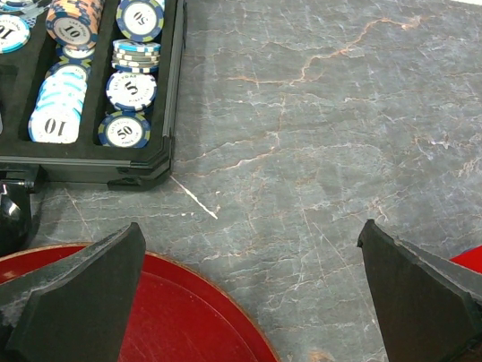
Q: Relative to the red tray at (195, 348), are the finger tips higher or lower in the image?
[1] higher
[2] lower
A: 1
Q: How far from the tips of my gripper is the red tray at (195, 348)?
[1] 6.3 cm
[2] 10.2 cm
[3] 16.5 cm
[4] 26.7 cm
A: 3
